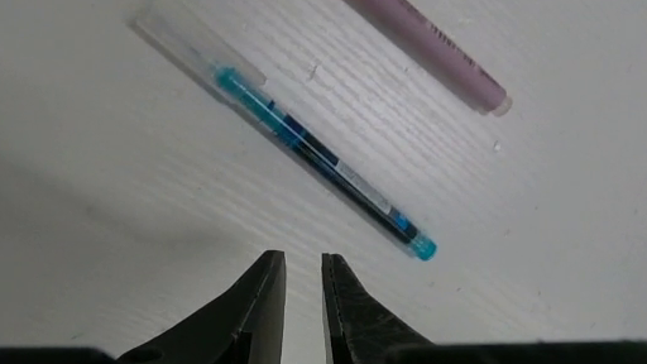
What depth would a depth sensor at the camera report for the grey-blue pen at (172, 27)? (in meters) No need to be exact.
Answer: It's about 0.16 metres away.
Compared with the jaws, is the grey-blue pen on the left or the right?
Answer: Should be left.
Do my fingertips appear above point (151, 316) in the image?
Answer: Yes.
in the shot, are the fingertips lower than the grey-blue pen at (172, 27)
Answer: Yes.
